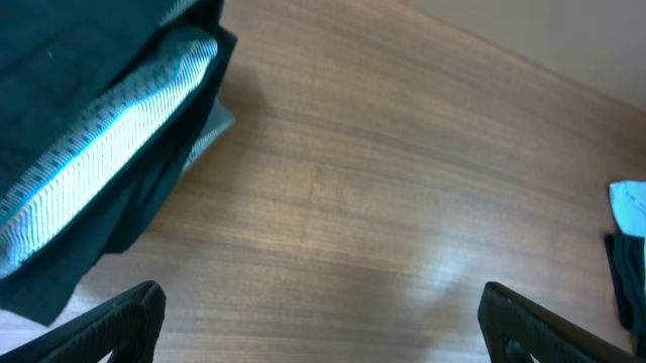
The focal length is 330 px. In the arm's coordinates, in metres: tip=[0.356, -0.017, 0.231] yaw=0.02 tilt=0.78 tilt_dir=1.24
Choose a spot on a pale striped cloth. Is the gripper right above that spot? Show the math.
Pale striped cloth: at (111, 151)
Where the gripper would land: (239, 279)
Offset right in the image ≈ -0.089 m
Offset up in the image ≈ 0.071 m
Image right, in the arm's axes = (cos(yaw), sin(yaw)) = (cos(0.02), sin(0.02)) = (1.000, 0.020)
Image up, in the arm's axes = (-sin(yaw), cos(yaw)) = (-0.020, 1.000)
Move = offset right × image right + offset up × image up = -0.089 × (1.000, 0.020) + 0.071 × (-0.020, 1.000) = (-0.090, 0.069) m
Target = tip + move = (0.356, -0.017) + (-0.090, 0.069) = (0.266, 0.052) m
Distance to move = √((-0.090)² + 0.069²) = 0.113 m
Lined up (within 0.02 m)? 0.113 ≥ 0.02, so no
